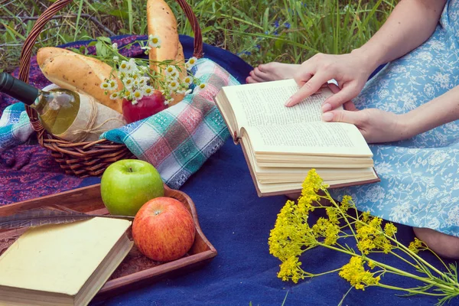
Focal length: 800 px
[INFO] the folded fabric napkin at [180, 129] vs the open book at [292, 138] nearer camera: The open book.
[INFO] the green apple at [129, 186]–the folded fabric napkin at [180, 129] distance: 0.181 metres.
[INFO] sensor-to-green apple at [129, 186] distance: 1.031 metres.
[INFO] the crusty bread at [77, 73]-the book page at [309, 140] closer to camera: The book page.
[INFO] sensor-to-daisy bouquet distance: 1.148 metres.
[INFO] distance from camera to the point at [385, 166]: 1.079 metres.
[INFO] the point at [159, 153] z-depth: 1.170 metres.
